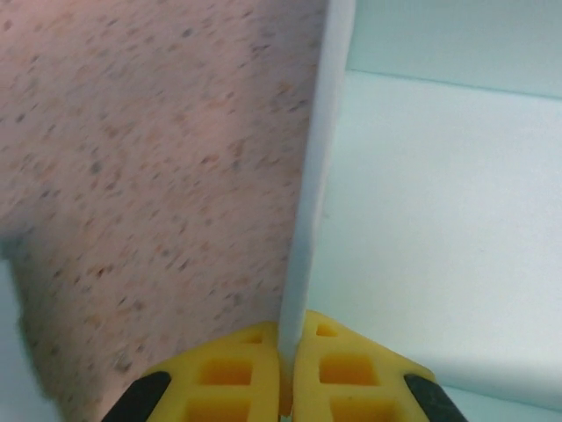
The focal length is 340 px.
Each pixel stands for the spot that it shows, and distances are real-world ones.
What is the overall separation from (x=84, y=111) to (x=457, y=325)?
156mm

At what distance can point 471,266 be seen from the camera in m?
0.111

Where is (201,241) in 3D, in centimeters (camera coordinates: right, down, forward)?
(-2.8, 1.1, 12.2)

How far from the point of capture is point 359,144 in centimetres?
11.9

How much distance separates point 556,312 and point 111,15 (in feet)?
0.633

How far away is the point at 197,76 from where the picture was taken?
129 millimetres

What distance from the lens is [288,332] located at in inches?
2.93

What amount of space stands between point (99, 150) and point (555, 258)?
0.164 metres

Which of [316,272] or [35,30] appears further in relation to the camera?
[35,30]

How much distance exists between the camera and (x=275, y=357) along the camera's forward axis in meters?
0.070

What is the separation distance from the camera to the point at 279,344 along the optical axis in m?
0.074

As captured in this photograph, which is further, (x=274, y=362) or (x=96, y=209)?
(x=96, y=209)

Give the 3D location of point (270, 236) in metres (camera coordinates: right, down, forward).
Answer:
(-0.004, 0.009, 0.120)

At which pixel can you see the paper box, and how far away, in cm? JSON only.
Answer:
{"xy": [439, 221], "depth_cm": 11.3}

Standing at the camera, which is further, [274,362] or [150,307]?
[150,307]

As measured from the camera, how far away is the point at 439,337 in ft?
0.362

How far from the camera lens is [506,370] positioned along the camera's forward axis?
0.351 ft

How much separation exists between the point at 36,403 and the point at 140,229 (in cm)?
6.1
